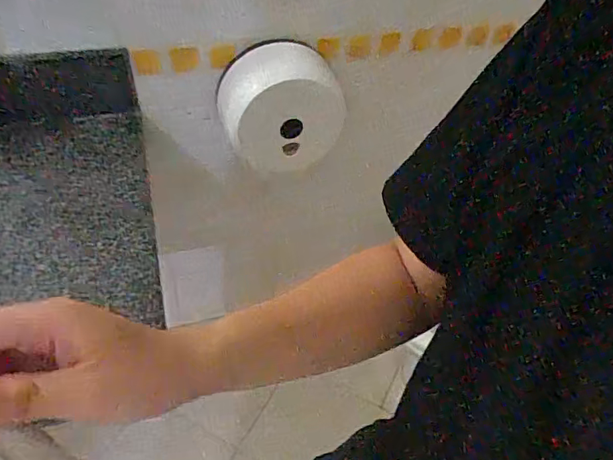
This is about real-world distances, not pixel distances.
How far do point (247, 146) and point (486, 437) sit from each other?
0.76 meters

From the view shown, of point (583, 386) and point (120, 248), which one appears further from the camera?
point (120, 248)

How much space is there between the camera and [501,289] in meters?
0.36

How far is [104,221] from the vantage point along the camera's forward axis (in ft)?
2.46

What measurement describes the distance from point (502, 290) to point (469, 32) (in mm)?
813

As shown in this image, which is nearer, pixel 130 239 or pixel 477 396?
pixel 477 396

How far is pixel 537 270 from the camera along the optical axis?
352mm

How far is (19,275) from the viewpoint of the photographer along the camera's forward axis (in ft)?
2.27

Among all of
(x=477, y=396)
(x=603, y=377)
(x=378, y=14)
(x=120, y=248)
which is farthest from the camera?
(x=378, y=14)

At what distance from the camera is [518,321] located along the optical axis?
0.36 metres

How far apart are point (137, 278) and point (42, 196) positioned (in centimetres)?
21.8

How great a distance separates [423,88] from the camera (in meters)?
1.05

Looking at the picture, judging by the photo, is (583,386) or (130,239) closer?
(583,386)

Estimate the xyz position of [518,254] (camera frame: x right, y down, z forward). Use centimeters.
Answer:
(15.6, 1.7, 35.6)

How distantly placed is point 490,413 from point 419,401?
52mm

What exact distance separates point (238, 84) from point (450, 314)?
71.6 centimetres

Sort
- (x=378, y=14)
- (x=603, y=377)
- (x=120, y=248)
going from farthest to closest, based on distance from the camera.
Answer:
(x=378, y=14) → (x=120, y=248) → (x=603, y=377)

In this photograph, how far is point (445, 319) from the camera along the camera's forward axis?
0.38 meters

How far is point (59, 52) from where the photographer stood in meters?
0.84

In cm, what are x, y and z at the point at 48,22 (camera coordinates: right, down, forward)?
(-41.6, -33.6, 78.8)

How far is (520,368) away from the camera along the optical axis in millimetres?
356

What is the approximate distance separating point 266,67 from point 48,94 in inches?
15.83

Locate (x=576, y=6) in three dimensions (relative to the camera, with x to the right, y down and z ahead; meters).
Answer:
(0.156, -0.129, 0.276)
